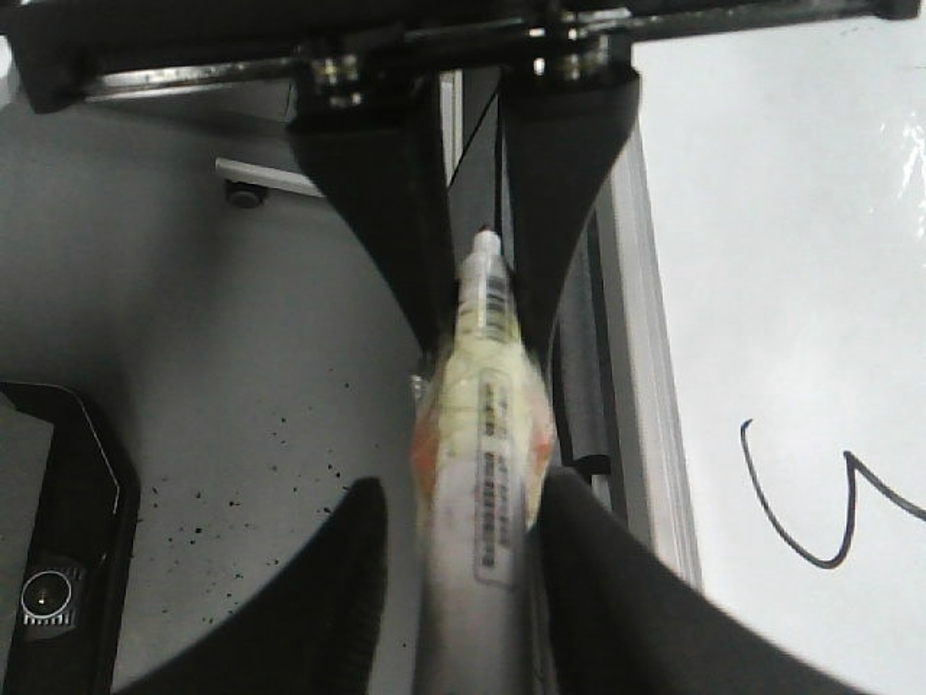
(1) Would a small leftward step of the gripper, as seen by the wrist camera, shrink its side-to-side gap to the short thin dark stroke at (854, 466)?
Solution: no
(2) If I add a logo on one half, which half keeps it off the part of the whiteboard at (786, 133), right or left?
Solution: left
